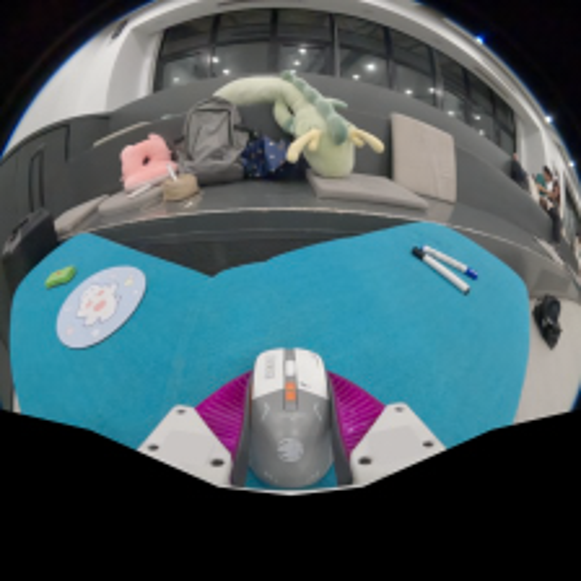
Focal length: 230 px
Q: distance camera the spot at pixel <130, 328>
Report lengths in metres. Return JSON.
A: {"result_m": 0.234}
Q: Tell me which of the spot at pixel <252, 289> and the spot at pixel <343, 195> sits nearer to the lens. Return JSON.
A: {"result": "spot at pixel <252, 289>"}
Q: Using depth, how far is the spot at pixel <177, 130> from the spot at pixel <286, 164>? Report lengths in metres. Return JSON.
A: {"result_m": 0.624}
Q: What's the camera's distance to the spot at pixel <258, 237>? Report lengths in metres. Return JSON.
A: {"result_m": 0.641}
